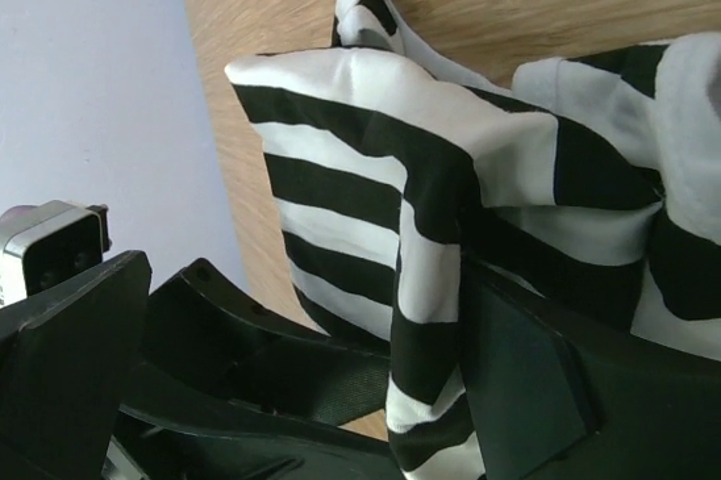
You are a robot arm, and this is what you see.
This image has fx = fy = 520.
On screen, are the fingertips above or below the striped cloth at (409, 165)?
Below
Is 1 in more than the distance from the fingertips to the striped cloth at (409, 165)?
No
